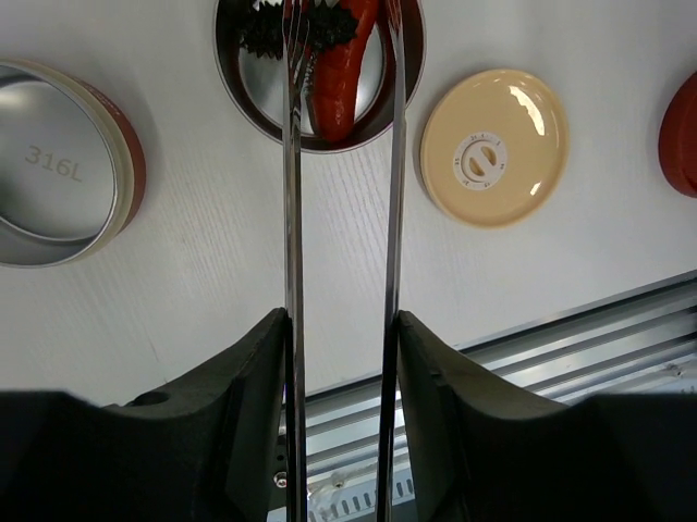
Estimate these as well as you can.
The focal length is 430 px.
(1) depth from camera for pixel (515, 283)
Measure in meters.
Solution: It's roughly 0.362 m from the lens.
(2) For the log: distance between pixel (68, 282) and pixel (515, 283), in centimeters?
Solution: It's about 34.8 cm.
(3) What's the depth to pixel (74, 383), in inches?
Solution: The camera is 12.7 in from pixel (74, 383).
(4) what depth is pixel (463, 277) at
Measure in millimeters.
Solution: I'd say 352 mm.
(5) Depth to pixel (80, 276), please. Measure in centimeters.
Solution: Pixel (80, 276) sits about 30.0 cm away.
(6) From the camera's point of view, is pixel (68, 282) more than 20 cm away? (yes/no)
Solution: Yes.
